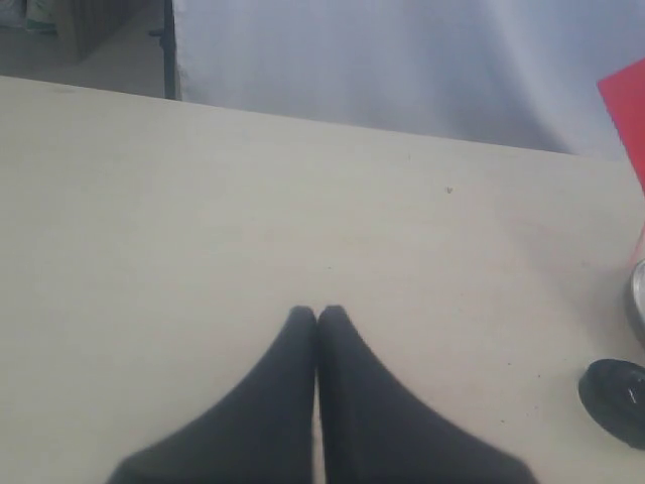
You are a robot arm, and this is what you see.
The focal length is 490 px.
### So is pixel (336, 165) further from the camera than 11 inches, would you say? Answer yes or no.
yes

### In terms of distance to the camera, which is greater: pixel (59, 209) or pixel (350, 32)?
Pixel (350, 32) is further away.

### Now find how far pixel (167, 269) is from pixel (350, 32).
It's about 19.4 inches.

